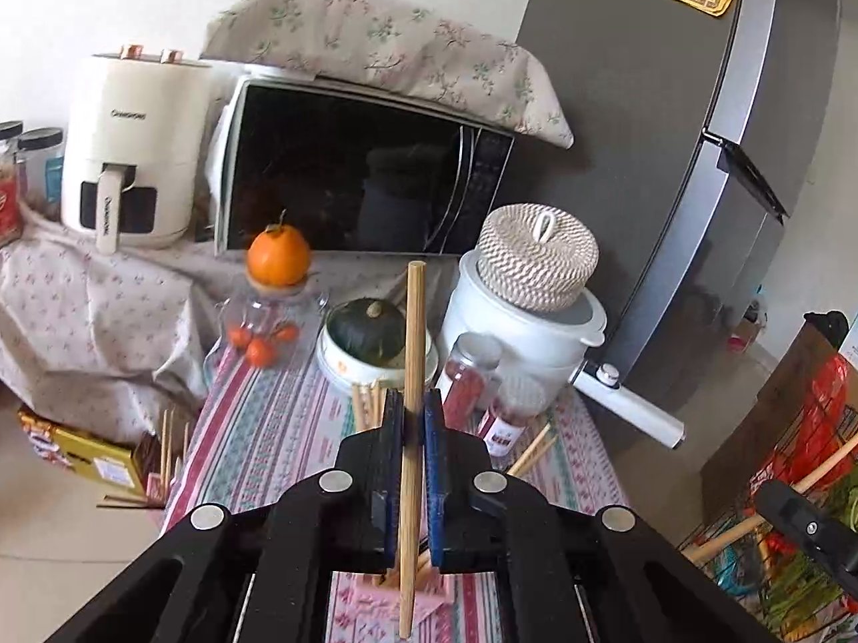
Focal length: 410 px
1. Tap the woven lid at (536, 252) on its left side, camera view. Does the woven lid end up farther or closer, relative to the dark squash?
farther
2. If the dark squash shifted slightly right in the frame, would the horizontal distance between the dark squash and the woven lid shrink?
yes
